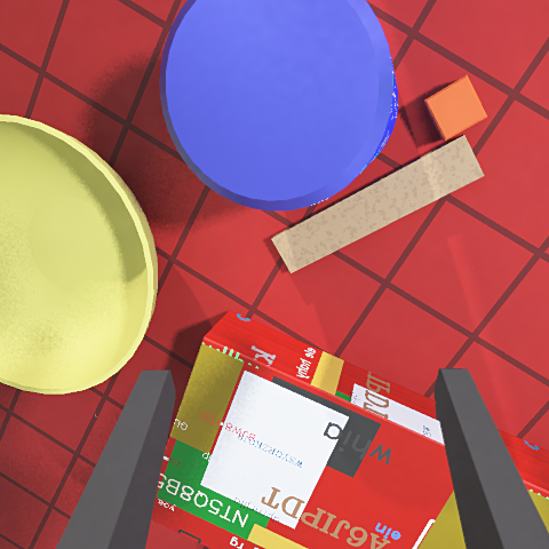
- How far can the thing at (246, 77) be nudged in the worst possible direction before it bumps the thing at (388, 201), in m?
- 0.01 m
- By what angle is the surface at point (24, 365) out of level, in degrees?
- 66°
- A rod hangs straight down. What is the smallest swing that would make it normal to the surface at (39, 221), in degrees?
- 0°
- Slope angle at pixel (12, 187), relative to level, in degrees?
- 35°
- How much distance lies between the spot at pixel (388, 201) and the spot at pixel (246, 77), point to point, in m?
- 0.12 m
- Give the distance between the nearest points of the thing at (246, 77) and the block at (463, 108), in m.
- 0.01 m
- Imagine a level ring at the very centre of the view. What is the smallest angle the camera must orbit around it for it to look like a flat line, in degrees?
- 68°
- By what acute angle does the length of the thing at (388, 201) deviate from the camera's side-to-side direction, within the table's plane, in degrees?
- 31°
